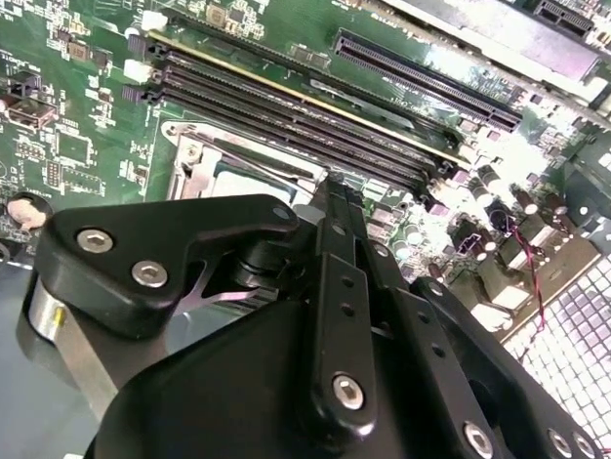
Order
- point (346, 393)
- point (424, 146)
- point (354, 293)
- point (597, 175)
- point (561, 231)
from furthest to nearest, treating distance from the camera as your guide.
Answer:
point (561, 231) > point (597, 175) > point (424, 146) > point (354, 293) > point (346, 393)

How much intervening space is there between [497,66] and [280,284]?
0.269ft

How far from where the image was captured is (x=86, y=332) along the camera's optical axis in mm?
68

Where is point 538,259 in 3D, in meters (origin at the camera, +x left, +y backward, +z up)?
(-0.128, -0.211, -0.016)

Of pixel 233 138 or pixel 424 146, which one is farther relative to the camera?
pixel 233 138

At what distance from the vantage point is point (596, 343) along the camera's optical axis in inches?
7.68

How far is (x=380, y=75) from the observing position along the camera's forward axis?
169 mm

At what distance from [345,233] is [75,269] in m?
0.07

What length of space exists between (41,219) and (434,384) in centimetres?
22.8

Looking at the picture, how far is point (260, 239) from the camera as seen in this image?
104 mm

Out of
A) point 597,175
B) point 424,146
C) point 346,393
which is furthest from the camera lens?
point 597,175

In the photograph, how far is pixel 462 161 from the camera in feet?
0.52

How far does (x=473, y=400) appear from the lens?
73 mm

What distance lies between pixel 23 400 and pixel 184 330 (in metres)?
0.09

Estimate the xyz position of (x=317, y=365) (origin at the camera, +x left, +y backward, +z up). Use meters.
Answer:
(-0.002, -0.064, -0.023)

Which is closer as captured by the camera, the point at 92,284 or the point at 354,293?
the point at 92,284

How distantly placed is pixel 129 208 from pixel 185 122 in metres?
0.11

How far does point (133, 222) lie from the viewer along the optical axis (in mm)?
81

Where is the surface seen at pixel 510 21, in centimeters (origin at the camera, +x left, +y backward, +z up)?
(-5.1, -9.5, 5.1)

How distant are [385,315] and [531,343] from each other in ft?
0.50

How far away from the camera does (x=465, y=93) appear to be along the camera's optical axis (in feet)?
0.54

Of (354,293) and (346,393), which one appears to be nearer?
(346,393)

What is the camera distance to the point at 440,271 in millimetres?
237
